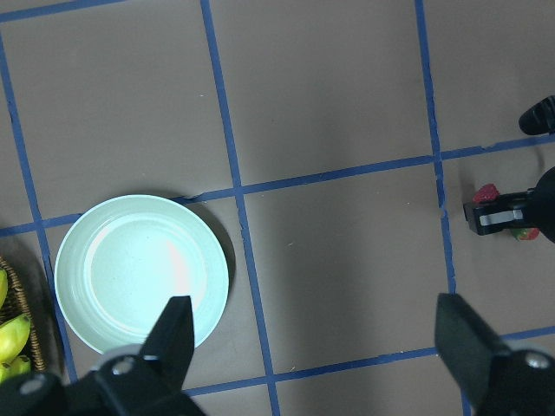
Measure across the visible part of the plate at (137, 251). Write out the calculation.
Real size ≈ 18.7 cm
Opposite edges: (55, 278), (226, 266)
Size in pixels = √((226 − 55)² + (278 − 266)²) = 171 px
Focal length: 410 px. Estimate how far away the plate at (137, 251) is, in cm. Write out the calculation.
Distance from the camera = focal length × real size ÷ size in pixels = 410 × 18.7 ÷ 171 = 44.8 cm
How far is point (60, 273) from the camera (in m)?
0.442
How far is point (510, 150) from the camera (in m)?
0.469
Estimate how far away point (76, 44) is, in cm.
44.3
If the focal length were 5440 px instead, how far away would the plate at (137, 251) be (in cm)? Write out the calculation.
Distance from the camera = focal length × real size ÷ size in pixels = 5440 × 18.7 ÷ 171 = 594.9 cm
